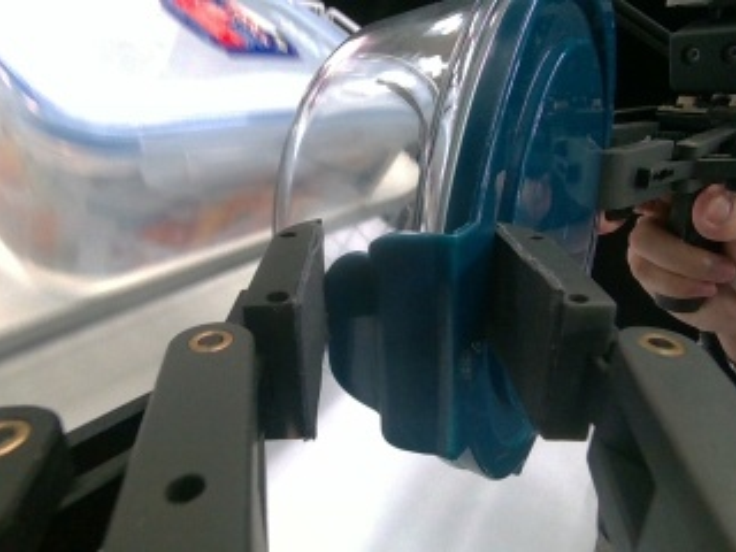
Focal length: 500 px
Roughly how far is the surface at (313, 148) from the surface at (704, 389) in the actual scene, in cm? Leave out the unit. 12.0
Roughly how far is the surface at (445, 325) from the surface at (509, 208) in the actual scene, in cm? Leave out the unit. 4.2
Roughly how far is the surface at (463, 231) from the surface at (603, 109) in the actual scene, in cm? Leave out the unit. 12.0
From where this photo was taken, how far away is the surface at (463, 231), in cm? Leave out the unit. 10.1
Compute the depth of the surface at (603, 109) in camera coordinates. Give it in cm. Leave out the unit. 18.4
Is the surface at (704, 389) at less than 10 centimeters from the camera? Yep
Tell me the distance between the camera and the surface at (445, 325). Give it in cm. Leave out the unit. 10.3
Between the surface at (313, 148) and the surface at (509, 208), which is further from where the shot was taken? surface at (313, 148)
